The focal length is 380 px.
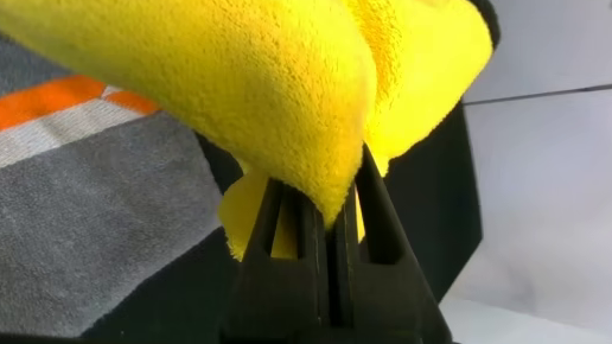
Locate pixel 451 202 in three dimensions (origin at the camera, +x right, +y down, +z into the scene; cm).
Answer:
(21.1, 4.4, 58.2)

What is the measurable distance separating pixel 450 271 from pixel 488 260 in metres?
0.19

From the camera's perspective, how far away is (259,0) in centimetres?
8.5

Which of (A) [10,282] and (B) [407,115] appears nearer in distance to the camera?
(B) [407,115]

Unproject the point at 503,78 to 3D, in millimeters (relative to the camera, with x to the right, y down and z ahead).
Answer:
(270, -128, 549)

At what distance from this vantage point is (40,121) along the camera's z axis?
0.554 ft

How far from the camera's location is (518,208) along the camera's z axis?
2.082ft

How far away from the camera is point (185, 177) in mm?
222

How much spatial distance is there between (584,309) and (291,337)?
77.4 cm

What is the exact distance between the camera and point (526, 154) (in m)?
0.59

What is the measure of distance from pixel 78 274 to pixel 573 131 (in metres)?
0.60

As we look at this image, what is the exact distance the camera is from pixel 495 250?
0.70 metres

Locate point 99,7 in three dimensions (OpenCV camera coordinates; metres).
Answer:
(-0.045, -0.036, 0.079)

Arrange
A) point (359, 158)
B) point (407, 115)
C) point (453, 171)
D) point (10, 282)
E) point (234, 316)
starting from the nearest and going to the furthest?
point (234, 316)
point (359, 158)
point (407, 115)
point (10, 282)
point (453, 171)

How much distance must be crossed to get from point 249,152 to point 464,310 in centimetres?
70.1

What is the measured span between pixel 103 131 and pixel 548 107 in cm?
55.6

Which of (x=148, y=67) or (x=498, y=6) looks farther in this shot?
(x=498, y=6)

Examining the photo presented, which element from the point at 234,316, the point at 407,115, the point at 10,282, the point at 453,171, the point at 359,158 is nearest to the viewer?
the point at 234,316

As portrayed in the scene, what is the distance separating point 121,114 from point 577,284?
28.68 inches

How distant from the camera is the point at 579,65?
493 mm

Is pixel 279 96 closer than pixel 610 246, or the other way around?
pixel 279 96

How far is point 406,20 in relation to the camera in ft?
0.38

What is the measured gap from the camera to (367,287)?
80 millimetres
